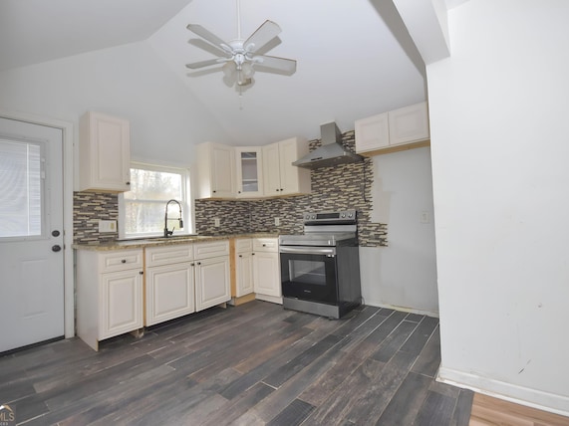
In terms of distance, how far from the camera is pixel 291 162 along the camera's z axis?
3769 mm

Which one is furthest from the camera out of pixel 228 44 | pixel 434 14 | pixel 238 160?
pixel 238 160

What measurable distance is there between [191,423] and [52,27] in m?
2.95

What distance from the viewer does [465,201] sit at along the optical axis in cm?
182

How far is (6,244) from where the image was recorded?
226 cm

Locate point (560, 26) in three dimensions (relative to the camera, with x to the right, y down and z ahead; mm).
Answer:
(1497, -1017, 1593)

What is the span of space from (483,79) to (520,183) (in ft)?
2.20

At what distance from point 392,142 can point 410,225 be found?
965 millimetres

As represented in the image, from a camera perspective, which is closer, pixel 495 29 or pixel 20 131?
pixel 495 29

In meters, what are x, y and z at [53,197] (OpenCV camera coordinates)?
(-2.19, -0.15, 2.53)

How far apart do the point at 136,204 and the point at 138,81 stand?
145 cm

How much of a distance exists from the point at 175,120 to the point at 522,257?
146 inches

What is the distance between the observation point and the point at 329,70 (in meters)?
2.99

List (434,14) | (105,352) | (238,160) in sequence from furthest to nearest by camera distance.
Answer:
(238,160) → (105,352) → (434,14)

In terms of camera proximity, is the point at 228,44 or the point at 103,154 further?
the point at 103,154

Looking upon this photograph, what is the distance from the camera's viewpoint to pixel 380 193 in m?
3.44

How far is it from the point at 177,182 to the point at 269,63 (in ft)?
7.18

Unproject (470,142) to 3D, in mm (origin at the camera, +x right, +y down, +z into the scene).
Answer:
(1158, -438, 1799)

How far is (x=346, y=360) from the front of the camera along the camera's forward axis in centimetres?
211

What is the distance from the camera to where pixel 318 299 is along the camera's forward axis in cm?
315

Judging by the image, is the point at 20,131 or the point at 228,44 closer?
the point at 228,44

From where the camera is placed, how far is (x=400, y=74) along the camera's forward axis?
2829 millimetres

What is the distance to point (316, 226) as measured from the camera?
151 inches
